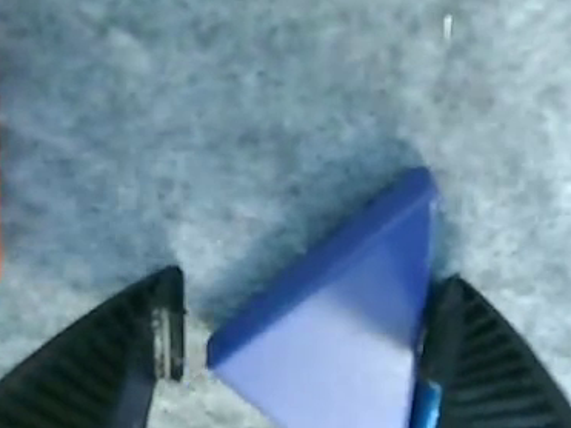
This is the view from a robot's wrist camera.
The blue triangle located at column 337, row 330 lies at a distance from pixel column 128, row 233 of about 3.7 cm.
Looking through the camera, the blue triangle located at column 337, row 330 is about 11.3 cm away.
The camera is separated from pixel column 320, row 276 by 11.0 cm.
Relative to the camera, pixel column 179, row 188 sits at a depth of 11.0 cm.
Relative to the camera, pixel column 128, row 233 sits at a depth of 11.3 cm.
